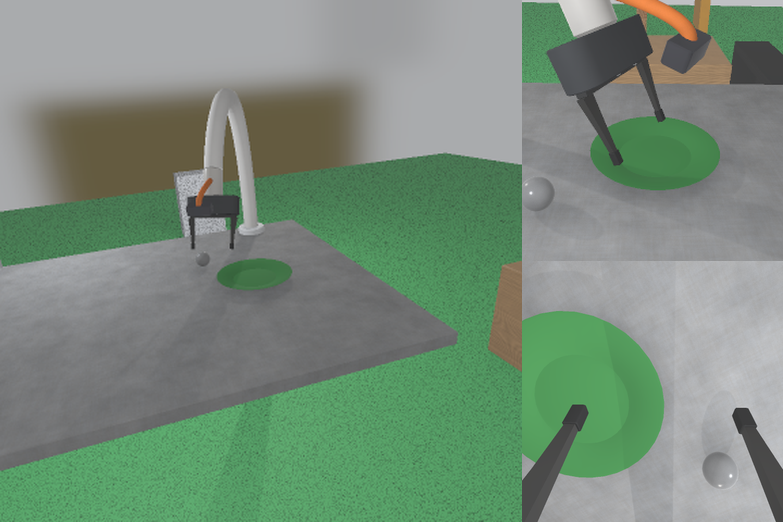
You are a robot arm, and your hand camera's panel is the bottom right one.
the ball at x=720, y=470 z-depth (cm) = 18.8
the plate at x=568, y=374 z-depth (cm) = 20.4
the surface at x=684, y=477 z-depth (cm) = 23.9
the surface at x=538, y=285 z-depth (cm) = 18.4
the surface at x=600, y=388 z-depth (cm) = 20.6
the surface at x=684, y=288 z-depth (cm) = 17.3
